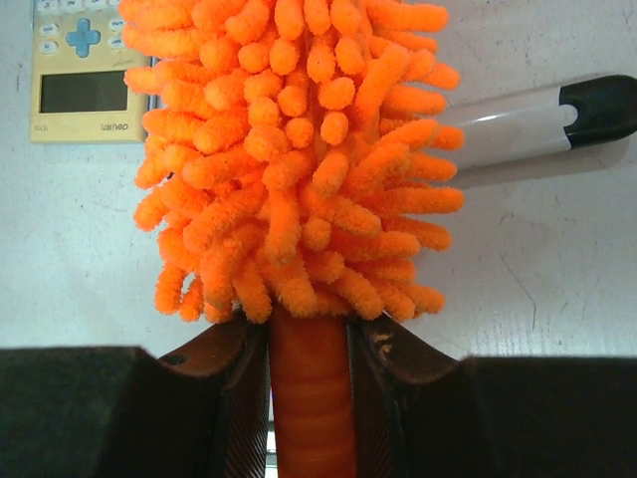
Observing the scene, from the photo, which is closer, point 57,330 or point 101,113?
point 101,113

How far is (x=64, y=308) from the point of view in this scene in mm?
243

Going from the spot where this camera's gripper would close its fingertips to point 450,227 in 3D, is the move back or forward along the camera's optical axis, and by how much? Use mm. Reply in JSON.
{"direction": "forward", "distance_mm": 43}

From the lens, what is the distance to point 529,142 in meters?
0.171

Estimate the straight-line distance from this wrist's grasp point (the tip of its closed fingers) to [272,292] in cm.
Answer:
5.0

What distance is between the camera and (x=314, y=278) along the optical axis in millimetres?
100

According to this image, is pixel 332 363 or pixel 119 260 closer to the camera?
pixel 332 363

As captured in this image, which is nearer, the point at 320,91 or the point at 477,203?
the point at 320,91

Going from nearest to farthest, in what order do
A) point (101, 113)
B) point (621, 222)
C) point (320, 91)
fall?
point (320, 91) < point (621, 222) < point (101, 113)

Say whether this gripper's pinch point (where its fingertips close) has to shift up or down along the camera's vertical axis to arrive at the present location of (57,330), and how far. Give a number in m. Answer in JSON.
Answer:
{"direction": "down", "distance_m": 0.037}

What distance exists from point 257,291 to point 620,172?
0.582ft

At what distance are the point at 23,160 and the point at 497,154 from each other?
279mm

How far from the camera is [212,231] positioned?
0.301 ft

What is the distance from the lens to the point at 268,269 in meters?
0.098

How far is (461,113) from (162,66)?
0.437ft

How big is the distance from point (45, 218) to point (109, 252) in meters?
0.052

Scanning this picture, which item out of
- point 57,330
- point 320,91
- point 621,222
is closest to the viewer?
point 320,91

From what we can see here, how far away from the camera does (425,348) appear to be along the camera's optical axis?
84 mm

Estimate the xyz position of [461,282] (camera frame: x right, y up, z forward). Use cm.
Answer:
(7.0, -1.9, 19.2)

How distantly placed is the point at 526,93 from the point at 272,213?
0.146 meters

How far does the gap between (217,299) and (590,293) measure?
0.172 metres

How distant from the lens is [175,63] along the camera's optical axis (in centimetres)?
10.0

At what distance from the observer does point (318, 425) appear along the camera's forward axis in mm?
104

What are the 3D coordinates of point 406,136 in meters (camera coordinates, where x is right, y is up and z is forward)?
(0.022, 0.026, 0.097)

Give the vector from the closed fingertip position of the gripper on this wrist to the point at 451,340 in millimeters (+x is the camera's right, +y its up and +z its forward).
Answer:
(67, -30, 43)

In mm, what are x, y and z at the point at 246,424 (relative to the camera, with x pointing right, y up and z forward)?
(-13, -34, 73)

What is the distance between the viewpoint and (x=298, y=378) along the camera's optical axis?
0.103 metres
